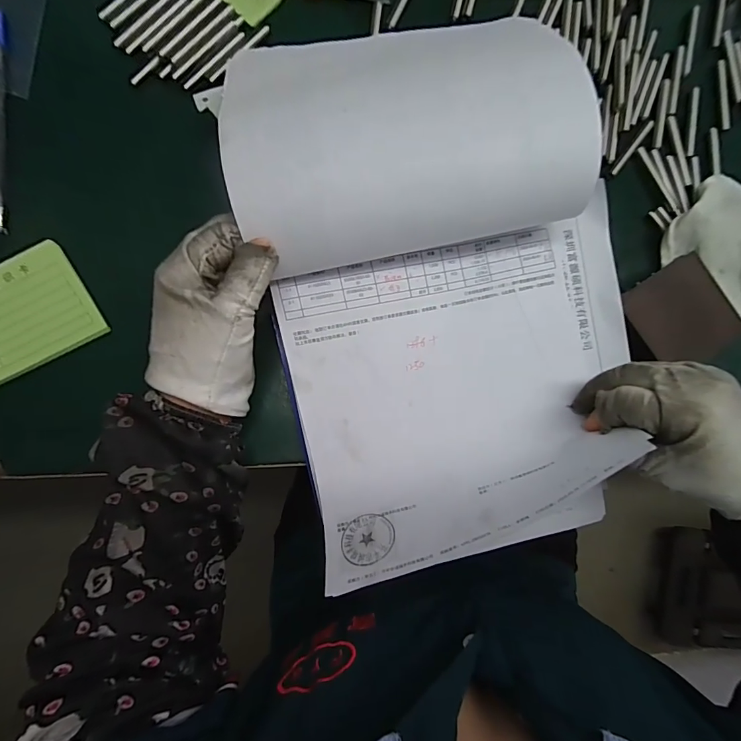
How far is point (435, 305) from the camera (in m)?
0.225
